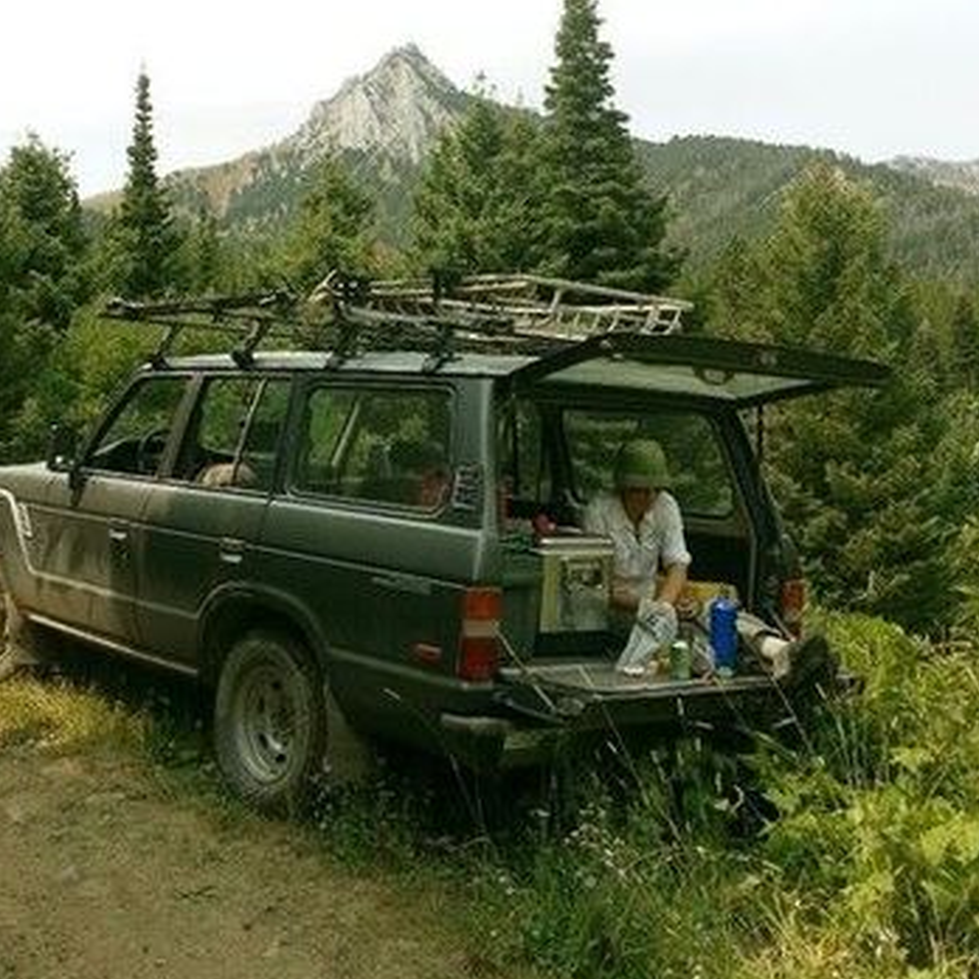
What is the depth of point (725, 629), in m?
5.926
